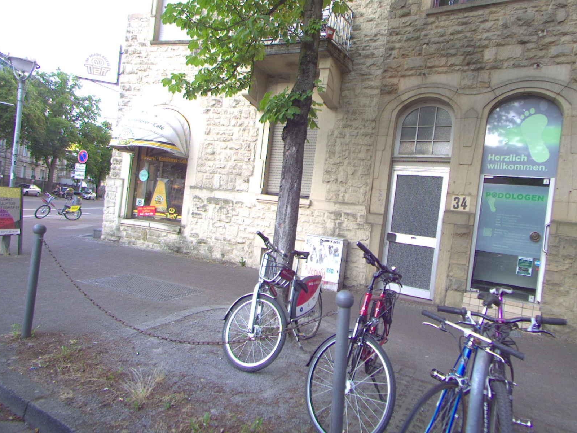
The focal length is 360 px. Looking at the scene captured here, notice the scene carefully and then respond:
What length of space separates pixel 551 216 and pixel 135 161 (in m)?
9.40

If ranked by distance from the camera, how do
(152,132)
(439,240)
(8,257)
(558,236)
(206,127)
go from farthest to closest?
(206,127)
(152,132)
(8,257)
(439,240)
(558,236)

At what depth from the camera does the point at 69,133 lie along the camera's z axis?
47.2 m

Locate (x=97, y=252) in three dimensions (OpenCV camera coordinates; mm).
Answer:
(-4340, 785, 8349)

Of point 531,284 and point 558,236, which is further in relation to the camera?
point 531,284

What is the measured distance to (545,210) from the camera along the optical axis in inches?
221

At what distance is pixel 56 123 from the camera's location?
45898mm

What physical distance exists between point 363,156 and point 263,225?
2.62 m

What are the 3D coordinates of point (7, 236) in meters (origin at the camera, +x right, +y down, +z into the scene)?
(-5.22, 0.37, 6.92)

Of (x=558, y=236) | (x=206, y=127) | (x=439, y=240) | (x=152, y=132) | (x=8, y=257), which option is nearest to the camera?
(x=558, y=236)

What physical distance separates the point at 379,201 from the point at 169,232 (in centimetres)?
525

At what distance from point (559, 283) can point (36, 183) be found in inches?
2634

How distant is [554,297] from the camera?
17.2 feet

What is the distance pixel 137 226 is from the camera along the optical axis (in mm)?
9307

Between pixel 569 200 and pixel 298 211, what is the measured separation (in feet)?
14.5

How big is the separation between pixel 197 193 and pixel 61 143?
160 ft

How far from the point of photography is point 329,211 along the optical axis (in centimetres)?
731

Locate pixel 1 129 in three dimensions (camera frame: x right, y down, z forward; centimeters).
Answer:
(-3035, -887, 3980)

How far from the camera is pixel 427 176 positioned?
6593 millimetres

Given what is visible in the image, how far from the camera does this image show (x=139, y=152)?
9791 millimetres

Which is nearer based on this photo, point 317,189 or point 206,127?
point 317,189

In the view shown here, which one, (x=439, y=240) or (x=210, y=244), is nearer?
(x=439, y=240)

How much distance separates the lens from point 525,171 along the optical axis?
5766 millimetres
